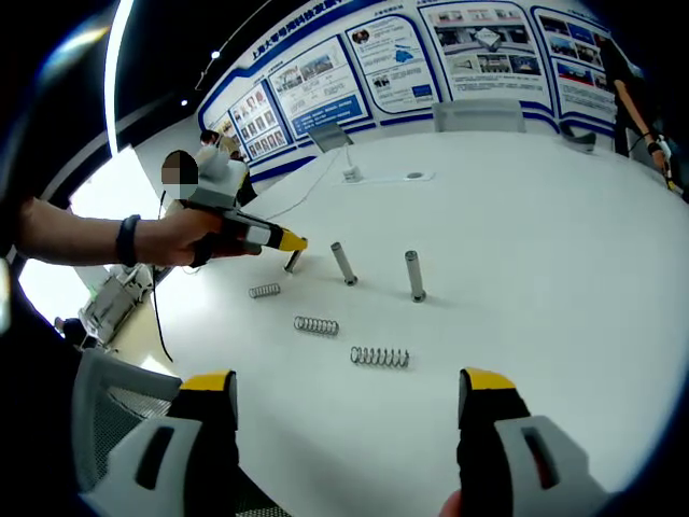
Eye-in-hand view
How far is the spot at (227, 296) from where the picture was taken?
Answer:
Roughly 360 mm.
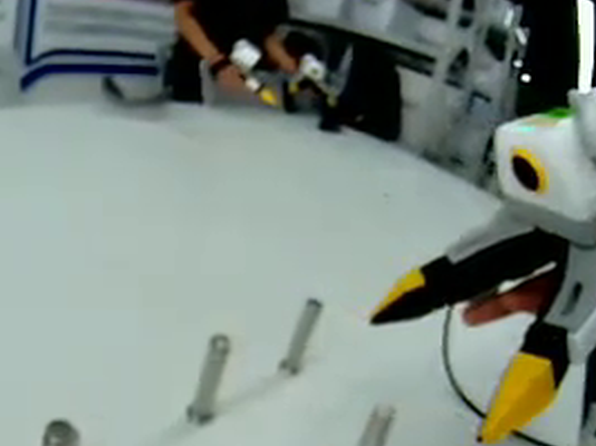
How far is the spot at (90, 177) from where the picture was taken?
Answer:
Roughly 588 mm.
